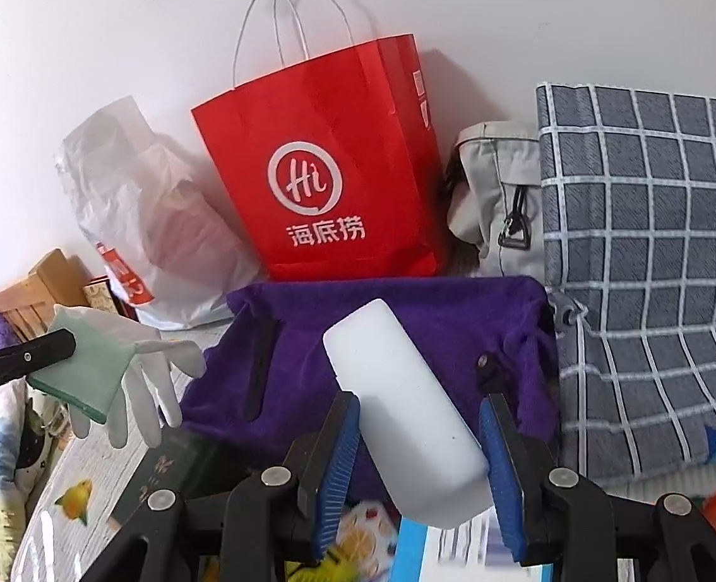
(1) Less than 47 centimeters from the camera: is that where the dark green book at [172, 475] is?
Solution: yes
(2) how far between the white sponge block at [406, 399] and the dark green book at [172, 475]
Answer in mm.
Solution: 247 millimeters
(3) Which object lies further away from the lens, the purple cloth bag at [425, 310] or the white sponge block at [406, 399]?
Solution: the purple cloth bag
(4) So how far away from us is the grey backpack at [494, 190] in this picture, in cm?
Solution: 35.8 centimeters
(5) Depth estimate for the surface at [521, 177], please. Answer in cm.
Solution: 32.5 centimeters
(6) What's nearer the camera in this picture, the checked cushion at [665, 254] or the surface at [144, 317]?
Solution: the checked cushion at [665, 254]
